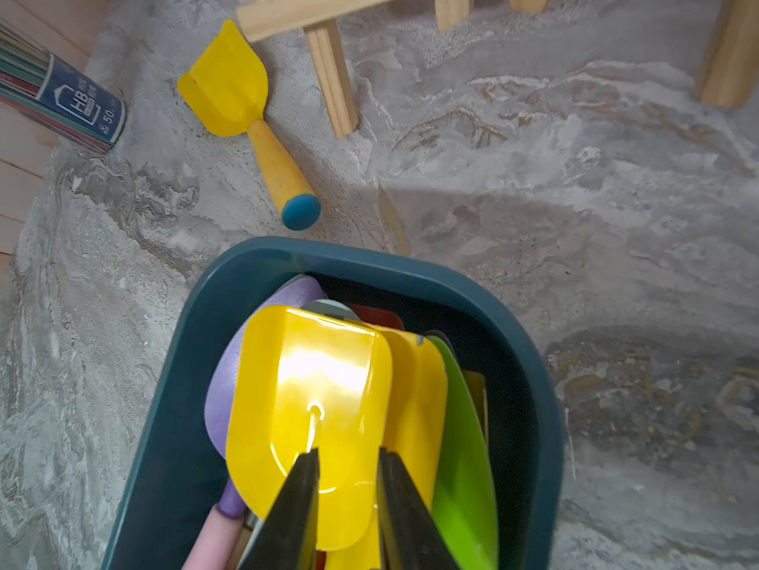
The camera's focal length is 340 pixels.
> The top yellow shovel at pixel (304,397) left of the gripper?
yes
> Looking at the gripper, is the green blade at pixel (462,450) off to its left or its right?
right
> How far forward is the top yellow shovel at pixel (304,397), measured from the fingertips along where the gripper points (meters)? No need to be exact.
0.04
